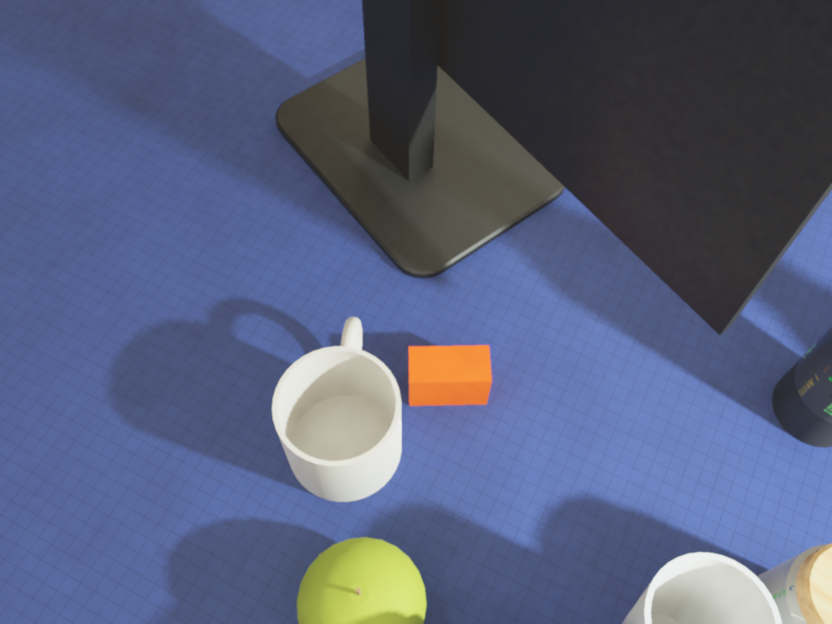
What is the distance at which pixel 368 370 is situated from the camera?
0.539m

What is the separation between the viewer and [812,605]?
42.4cm

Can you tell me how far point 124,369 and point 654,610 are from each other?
401 millimetres

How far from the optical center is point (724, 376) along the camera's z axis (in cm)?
60.2

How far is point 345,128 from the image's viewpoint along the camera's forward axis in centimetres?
70.0

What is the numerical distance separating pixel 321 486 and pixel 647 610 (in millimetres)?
215

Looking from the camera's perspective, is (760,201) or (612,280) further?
(612,280)

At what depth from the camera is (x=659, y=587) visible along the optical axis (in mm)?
461

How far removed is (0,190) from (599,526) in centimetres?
54.2

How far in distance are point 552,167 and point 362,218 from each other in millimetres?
181

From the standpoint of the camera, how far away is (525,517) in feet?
1.808

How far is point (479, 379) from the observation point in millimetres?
555

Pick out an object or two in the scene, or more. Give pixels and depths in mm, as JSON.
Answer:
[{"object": "monitor", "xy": [601, 112], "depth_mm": 460}, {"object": "mug", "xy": [340, 419], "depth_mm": 579}]

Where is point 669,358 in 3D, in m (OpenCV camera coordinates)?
(0.188, 0.035, 0.609)

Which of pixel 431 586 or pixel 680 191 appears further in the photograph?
pixel 431 586

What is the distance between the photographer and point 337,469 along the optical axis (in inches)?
19.42

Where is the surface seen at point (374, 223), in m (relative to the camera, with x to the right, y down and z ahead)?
(-0.033, -0.071, 0.653)
